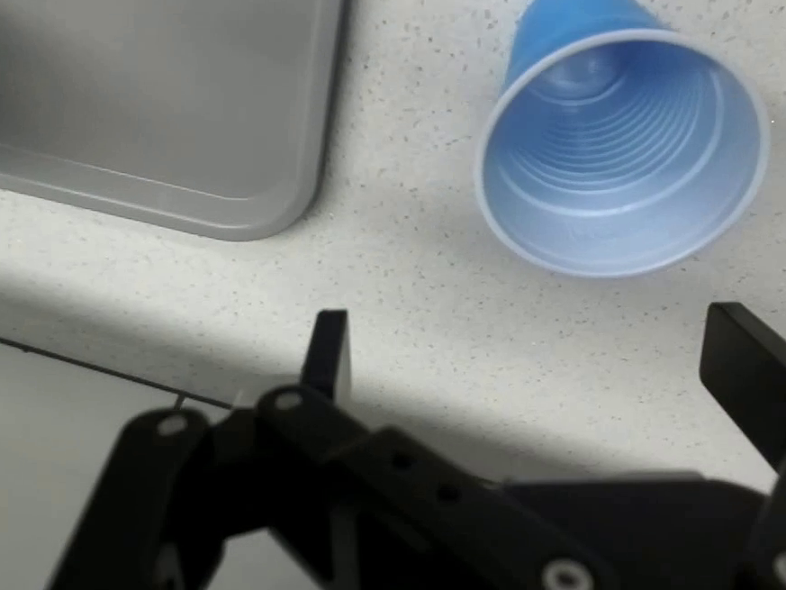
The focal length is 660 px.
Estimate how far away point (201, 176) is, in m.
0.376
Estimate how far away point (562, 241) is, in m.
0.249
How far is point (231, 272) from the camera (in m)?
0.423
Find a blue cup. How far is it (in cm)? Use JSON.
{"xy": [623, 151], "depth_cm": 28.0}
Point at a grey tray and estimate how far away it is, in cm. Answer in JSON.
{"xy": [106, 82], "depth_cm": 34.7}
